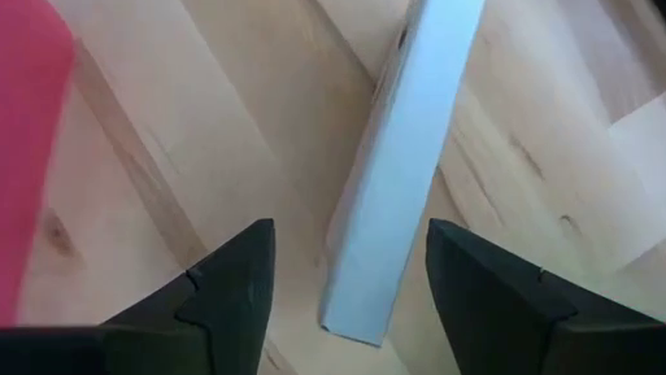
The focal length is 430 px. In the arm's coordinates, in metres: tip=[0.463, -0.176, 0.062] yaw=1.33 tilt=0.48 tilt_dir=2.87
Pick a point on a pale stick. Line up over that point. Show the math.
Pale stick: at (405, 151)
Where the gripper would land: (358, 242)
Gap right in the image ≈ 0.009 m
Gap up in the image ≈ 0.021 m
Image right, in the arm's axes = (cos(yaw), sin(yaw)) = (cos(1.33), sin(1.33)) = (0.238, 0.971)
Image up, in the arm's axes = (-sin(yaw), cos(yaw)) = (-0.971, 0.238)
Move = gap right * image right + gap up * image up = 0.009 * (0.238, 0.971) + 0.021 * (-0.971, 0.238) = (-0.018, 0.014) m
Target = tip + move = (0.463, -0.176) + (-0.018, 0.014) = (0.445, -0.162) m
Length of the move = sqrt((-0.018)^2 + 0.014^2) = 0.023 m
Lined up to begin with (within 0.02 m)? 0.023 >= 0.02, so no
